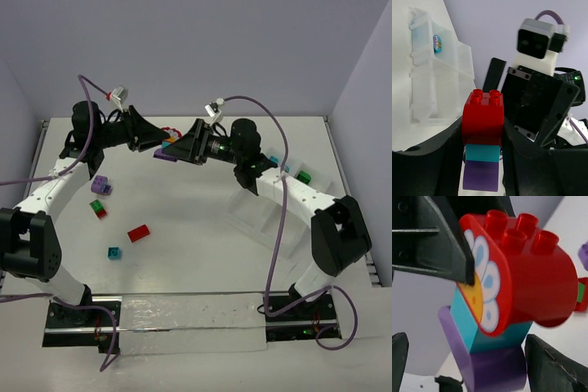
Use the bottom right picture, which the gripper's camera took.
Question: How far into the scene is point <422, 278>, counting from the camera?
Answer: Approximately 0.71 m

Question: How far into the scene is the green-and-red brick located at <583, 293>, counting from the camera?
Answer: Approximately 0.46 m

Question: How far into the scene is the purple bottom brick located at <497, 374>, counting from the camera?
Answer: Approximately 0.12 m

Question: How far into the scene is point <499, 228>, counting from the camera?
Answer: Approximately 0.11 m

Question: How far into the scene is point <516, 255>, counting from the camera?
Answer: Approximately 0.10 m

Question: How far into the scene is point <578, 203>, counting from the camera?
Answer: Approximately 0.59 m

